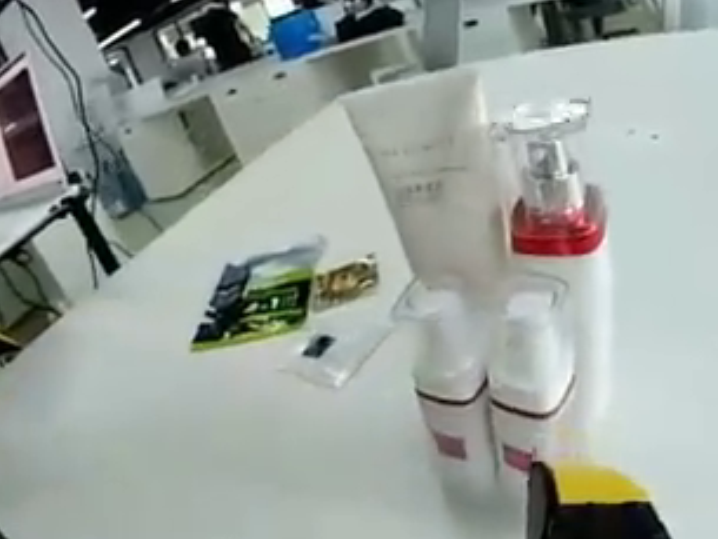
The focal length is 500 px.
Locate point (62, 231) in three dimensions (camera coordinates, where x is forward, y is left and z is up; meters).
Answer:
(2.003, 1.358, 0.173)

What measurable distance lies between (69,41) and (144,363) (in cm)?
447.7

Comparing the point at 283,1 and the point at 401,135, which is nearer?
the point at 401,135

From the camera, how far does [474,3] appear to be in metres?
2.436

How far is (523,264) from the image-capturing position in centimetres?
18.9

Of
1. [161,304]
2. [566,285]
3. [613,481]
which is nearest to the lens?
[613,481]

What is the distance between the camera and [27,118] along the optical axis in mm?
640

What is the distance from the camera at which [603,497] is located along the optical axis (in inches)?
3.33

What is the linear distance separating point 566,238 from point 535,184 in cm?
2.3

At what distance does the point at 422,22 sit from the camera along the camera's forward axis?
7.623 feet

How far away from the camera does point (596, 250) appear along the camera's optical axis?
0.174 meters

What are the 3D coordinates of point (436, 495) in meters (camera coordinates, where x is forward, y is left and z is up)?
(0.240, -0.045, -0.116)

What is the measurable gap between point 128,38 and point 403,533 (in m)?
5.746

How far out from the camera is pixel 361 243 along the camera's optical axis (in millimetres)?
508

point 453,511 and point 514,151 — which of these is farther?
point 453,511

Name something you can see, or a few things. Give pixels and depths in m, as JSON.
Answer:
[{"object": "tube", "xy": [427, 168], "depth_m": 0.201}, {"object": "red-banded pump bottle", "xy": [559, 243], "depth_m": 0.176}]

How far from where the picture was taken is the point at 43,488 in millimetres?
312

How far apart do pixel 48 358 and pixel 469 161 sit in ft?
1.770
